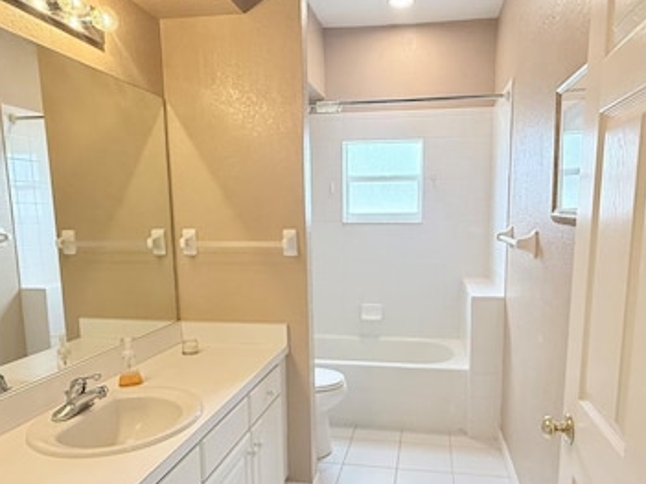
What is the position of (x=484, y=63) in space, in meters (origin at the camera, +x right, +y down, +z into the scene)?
(1.13, -1.21, 3.36)

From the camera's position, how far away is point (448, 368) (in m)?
2.92

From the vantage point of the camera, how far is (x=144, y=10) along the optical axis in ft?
6.91

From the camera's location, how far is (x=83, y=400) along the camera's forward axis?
149 centimetres

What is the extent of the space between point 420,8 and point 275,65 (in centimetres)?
156

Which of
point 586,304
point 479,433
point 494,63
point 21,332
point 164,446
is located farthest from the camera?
point 494,63

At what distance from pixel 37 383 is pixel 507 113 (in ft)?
8.84

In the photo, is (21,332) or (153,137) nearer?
(21,332)

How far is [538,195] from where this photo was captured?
1999 mm

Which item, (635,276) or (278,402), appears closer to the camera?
(635,276)

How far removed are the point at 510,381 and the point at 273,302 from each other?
1366 millimetres

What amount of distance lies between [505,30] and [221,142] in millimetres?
1912

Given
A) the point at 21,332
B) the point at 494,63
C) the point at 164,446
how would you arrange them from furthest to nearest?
the point at 494,63 → the point at 21,332 → the point at 164,446

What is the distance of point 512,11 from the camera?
106 inches

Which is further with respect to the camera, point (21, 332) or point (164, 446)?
point (21, 332)

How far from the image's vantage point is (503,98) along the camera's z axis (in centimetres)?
297

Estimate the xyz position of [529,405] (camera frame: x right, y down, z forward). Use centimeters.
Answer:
(91, 72, 199)

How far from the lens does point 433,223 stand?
3588 millimetres

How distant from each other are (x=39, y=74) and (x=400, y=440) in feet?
8.32

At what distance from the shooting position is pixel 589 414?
2.93 feet

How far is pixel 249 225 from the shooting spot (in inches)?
86.1

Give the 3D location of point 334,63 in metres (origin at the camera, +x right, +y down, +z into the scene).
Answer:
(0.10, -1.26, 3.58)

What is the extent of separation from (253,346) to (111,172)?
36.4 inches
